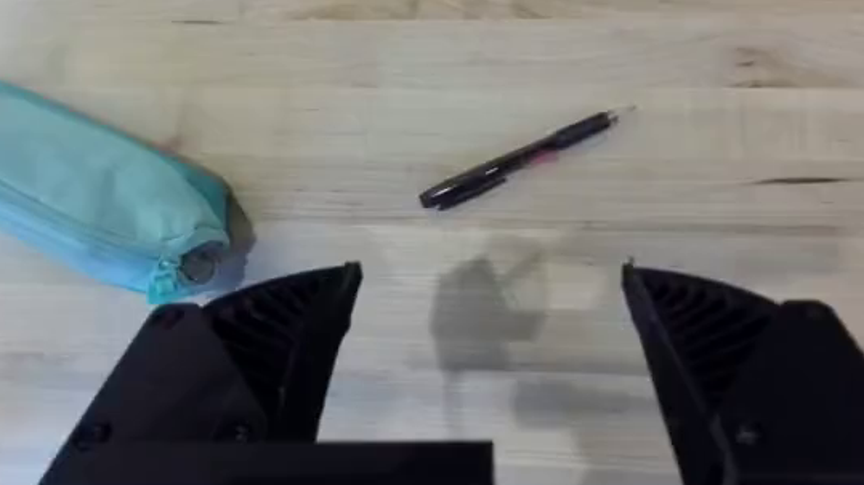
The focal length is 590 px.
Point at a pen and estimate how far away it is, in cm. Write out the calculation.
Pixel: (520, 157)
Edge pixels: (421, 206), (620, 117)
Size in pixels = √((620 - 421)² + (206 - 117)²) = 218 px
True size ≈ 13.8 cm
Distance from the camera = focal length × true size / size in pixels = 590 × 13.8 / 218 = 37.3 cm
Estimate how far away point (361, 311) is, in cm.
37.6
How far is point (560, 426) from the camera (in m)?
0.360
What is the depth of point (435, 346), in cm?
37.0
